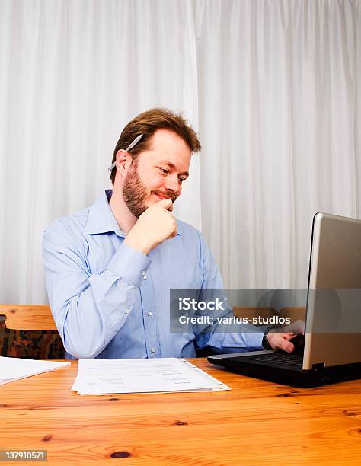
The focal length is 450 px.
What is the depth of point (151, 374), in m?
0.783
